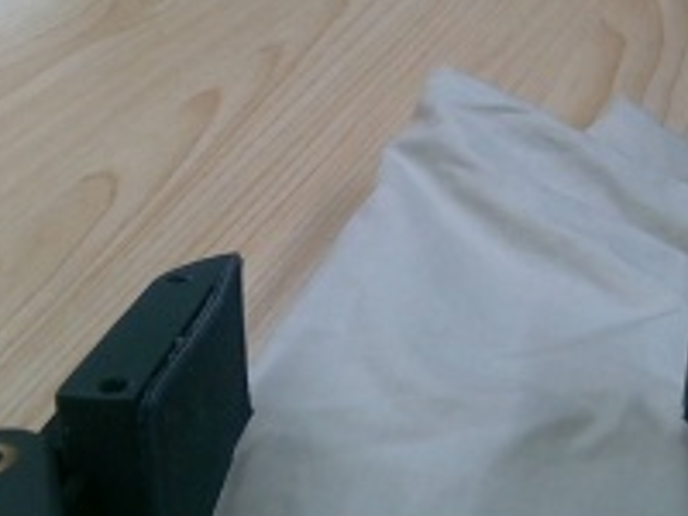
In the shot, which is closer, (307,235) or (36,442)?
(36,442)

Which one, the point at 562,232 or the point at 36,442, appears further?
the point at 562,232

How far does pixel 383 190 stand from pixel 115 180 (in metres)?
0.076

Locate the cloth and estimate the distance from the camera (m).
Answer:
[483, 366], 0.166 m

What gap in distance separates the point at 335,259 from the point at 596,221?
0.228 feet

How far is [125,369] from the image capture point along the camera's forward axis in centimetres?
7.6

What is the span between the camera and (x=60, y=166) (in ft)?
0.717

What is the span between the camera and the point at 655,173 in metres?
0.203

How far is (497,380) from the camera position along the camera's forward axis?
0.163 metres

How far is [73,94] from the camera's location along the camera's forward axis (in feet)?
0.798

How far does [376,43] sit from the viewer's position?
27.7 cm

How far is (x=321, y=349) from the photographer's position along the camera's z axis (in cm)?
17.2

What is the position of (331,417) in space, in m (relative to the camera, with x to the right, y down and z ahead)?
(-0.002, 0.034, 0.158)

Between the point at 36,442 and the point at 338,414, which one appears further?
the point at 338,414

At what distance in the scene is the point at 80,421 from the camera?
0.072 metres

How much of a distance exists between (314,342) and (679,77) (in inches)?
7.44

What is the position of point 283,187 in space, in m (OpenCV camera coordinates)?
(-0.017, -0.020, 0.218)

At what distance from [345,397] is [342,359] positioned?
10 millimetres
